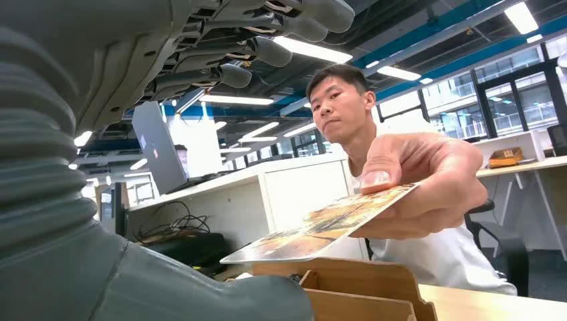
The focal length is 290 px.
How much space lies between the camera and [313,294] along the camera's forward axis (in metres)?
0.203

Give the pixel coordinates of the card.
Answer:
(321, 225)
